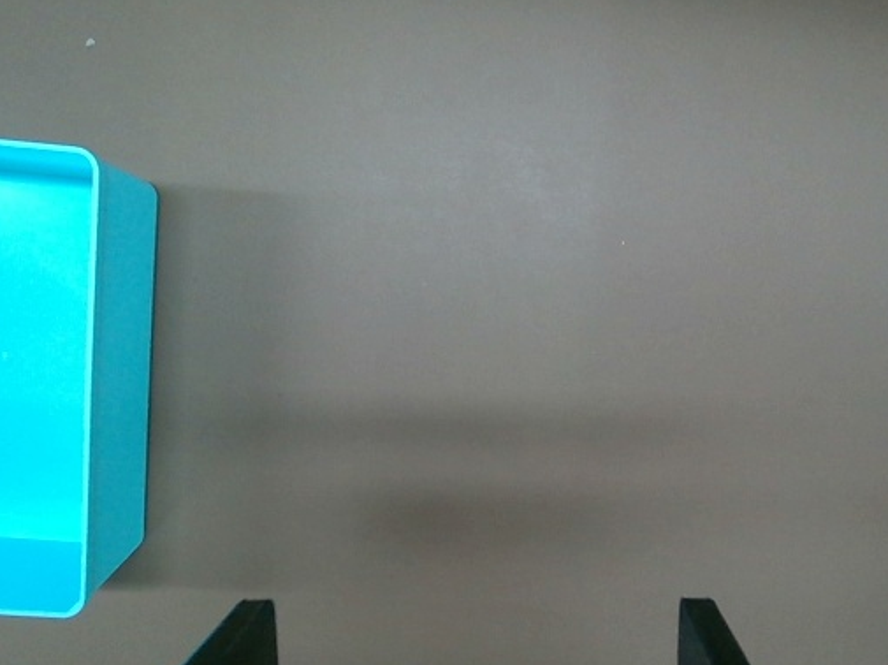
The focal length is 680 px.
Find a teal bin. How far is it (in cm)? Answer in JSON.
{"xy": [53, 226], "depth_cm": 53.6}
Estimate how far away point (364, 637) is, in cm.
58.8
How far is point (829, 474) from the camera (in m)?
0.593
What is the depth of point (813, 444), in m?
0.589
